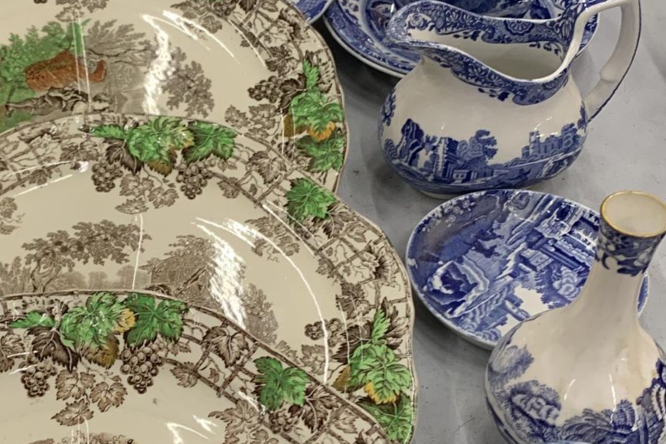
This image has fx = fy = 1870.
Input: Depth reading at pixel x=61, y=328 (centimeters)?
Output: 83.5
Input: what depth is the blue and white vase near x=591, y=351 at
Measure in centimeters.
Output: 81.7
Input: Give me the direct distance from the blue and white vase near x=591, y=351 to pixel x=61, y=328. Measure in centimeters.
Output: 23.4
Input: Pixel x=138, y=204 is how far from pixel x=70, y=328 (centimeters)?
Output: 9.7
